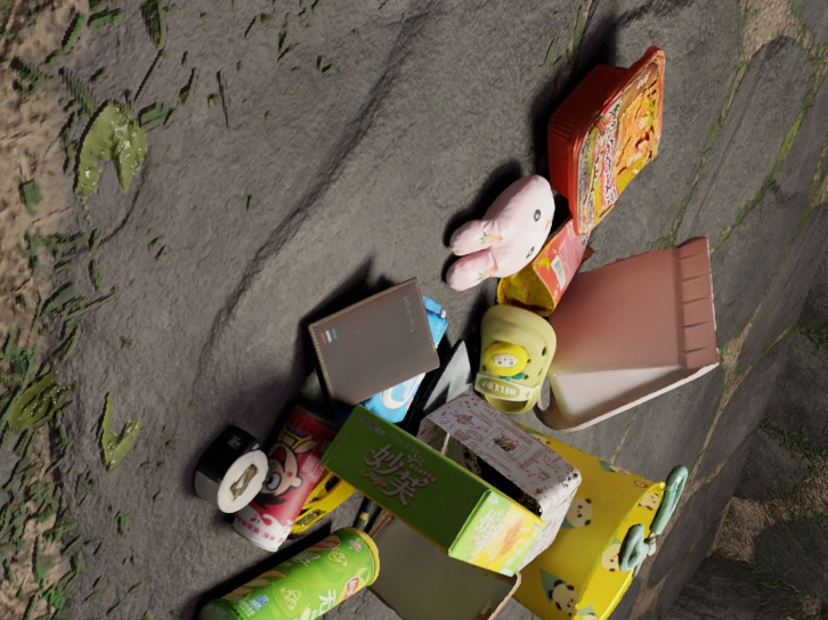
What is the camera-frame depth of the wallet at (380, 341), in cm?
97.9
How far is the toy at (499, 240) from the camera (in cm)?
113.7
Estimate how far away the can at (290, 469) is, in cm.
98.3
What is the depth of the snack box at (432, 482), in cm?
100.1
